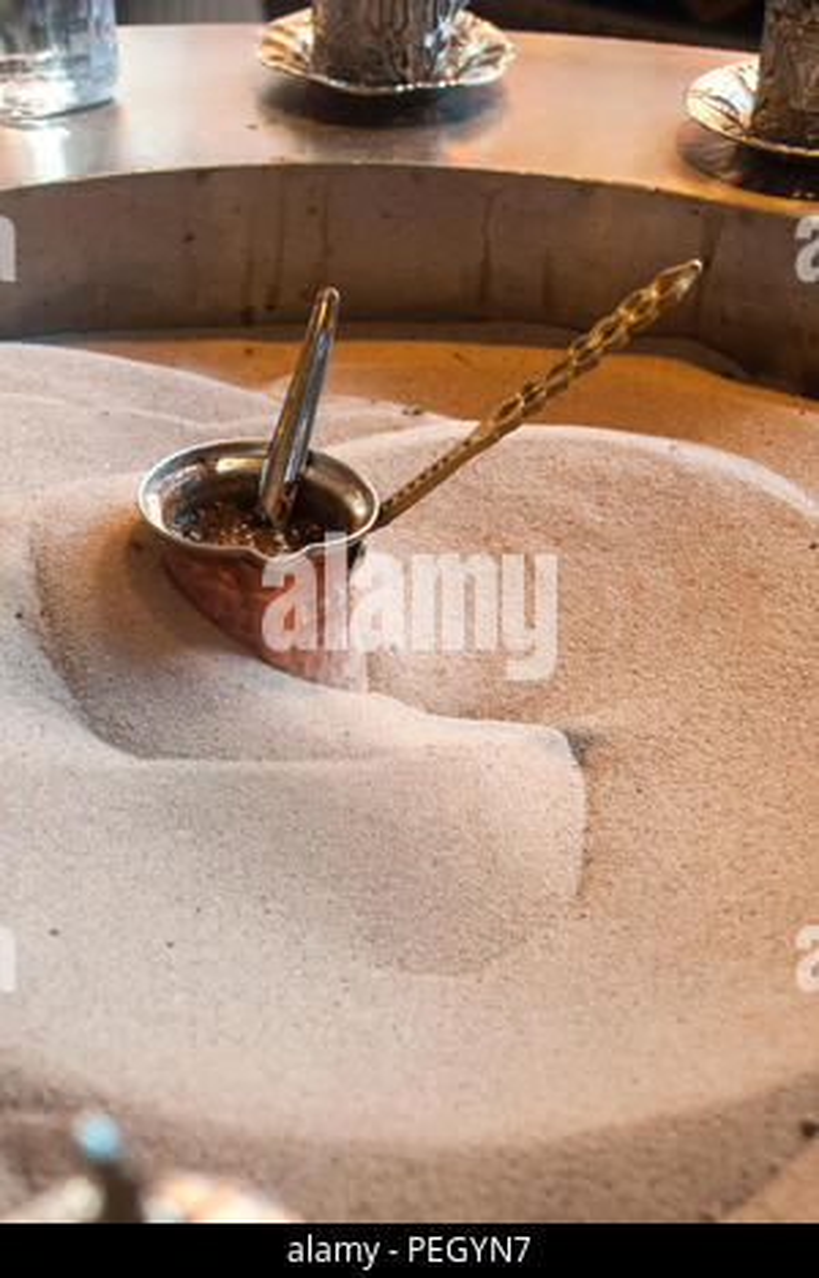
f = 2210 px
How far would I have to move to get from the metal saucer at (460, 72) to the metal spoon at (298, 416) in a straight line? Close to 376 mm.
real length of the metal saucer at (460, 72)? Looks like 117 mm.
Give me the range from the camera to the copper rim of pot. Estimated at 687 mm.
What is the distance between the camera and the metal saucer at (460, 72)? Estimated at 988 mm.
